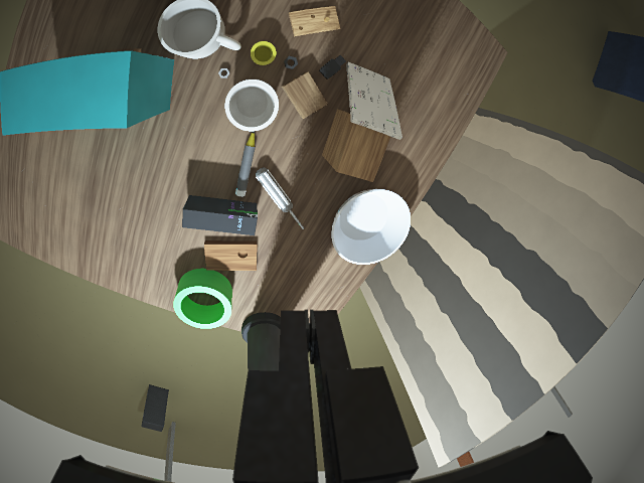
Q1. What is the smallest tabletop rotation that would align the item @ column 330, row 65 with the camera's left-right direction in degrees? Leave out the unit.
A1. 40

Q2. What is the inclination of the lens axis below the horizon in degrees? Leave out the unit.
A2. 56

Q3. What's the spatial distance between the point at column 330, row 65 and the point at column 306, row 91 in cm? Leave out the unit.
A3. 5

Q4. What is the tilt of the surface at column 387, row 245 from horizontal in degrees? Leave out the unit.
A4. 65

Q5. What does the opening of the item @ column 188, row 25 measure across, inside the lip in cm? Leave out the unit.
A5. 6

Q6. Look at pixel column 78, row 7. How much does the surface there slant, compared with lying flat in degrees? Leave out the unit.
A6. 0

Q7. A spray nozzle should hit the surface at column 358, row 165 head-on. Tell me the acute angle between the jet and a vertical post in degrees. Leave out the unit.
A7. 0

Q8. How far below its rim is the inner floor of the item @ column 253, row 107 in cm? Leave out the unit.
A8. 5

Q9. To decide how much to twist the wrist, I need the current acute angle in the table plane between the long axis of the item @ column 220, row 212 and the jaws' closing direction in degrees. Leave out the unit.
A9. 12

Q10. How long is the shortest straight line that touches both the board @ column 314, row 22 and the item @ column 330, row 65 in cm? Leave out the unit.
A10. 4

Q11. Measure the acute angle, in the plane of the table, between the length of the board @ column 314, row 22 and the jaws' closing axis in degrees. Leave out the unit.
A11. 13

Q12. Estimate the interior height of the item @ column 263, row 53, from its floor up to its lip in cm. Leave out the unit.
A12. 2

